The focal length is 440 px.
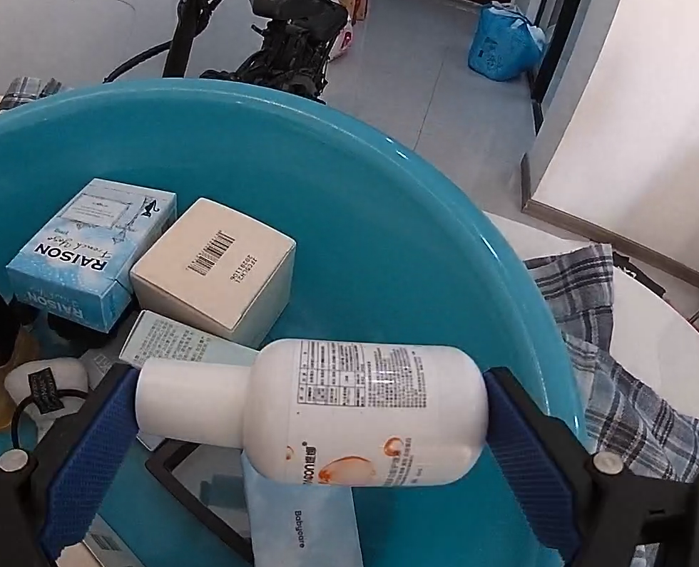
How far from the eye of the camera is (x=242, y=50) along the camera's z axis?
159.6cm

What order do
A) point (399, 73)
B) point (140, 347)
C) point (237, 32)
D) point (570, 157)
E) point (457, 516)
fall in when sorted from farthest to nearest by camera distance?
point (399, 73) > point (237, 32) > point (570, 157) > point (140, 347) > point (457, 516)

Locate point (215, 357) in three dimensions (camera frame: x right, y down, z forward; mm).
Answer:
(-55, 31, 174)

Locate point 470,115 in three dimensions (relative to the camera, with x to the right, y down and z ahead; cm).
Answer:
(57.2, -76.0, 186.9)

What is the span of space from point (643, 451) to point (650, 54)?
1250 mm

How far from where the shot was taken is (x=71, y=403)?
6.64 inches

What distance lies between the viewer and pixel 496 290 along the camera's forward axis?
0.16 m

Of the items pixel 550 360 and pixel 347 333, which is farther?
pixel 347 333

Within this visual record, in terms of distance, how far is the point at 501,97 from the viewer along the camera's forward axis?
2.05 m

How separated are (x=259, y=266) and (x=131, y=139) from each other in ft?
0.36

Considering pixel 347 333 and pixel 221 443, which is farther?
pixel 347 333

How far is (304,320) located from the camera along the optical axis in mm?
232

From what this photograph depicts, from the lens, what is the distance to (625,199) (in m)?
1.32

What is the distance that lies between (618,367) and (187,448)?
0.25 meters

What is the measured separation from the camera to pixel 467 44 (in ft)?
8.07

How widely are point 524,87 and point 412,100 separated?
2.697 feet

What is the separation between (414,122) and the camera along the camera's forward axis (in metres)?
1.76
